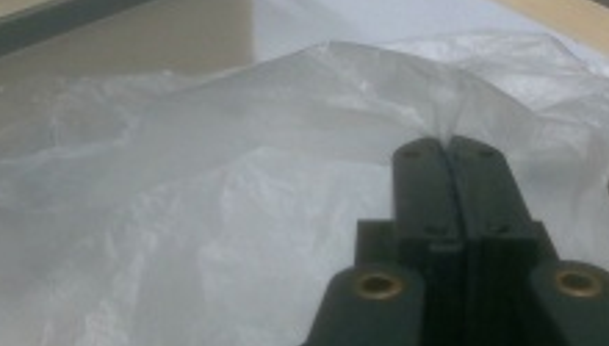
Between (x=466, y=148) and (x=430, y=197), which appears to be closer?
(x=430, y=197)

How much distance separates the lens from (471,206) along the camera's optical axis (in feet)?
0.271

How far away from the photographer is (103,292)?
0.892 ft

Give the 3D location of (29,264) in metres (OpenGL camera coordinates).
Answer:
(-0.120, -0.040, -0.287)

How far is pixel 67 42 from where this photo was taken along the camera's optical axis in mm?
287

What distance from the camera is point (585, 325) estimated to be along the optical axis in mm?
59

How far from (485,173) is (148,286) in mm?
206

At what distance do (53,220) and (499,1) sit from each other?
0.369 m

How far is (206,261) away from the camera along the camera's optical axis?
0.271 m

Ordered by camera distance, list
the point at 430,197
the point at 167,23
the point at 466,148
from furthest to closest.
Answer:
the point at 167,23
the point at 466,148
the point at 430,197

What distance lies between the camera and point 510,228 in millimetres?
76

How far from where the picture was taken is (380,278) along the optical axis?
72 mm

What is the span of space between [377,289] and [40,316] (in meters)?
0.235

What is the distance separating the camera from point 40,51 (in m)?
0.281

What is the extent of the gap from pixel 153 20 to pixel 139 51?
0.060 feet

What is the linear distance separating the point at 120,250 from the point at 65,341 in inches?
1.65

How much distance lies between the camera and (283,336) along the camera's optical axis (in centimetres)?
25.2

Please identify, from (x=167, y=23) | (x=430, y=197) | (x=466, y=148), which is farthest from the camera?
(x=167, y=23)

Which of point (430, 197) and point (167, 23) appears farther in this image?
point (167, 23)

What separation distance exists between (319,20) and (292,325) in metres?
0.244

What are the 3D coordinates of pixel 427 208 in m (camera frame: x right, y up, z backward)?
(0.018, -0.005, -0.084)

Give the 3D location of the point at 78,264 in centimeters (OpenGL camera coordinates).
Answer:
(-9.7, -4.0, -28.2)

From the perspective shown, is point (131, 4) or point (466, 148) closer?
point (466, 148)
